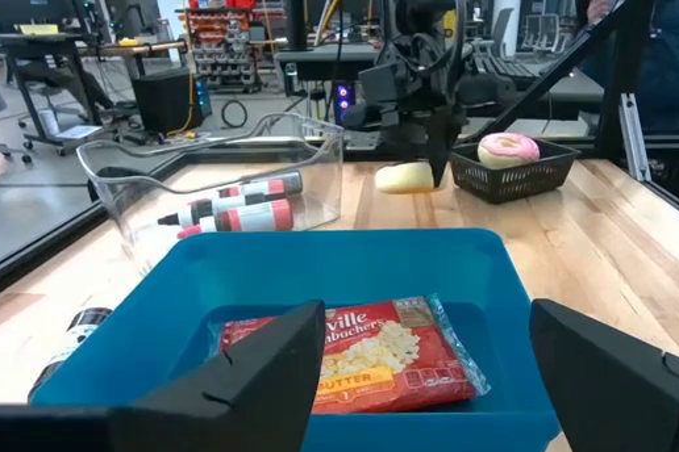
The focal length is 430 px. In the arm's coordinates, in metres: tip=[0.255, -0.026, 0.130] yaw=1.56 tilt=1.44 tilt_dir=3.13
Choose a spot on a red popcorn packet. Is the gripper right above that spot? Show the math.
Red popcorn packet: at (349, 354)
Where the gripper would land: below the image
Error right in the image ≈ -0.041 m
Error up in the image ≈ 0.132 m
Image right, in the arm's axes = (cos(yaw), sin(yaw)) = (cos(1.56), sin(1.56)) = (0.011, 1.000)
Image up, in the arm's axes = (-sin(yaw), cos(yaw)) = (-1.000, 0.011)
Move = error right * image right + error up * image up = -0.041 * (0.011, 1.000) + 0.132 * (-1.000, 0.011) = (-0.132, -0.040) m
New position = tip + move = (0.255, -0.026) + (-0.132, -0.040) = (0.123, -0.066) m
Distance to move = sqrt((-0.132)^2 + (-0.040)^2) = 0.138 m
Lined up (within 0.02 m)? 0.138 >= 0.02, so no
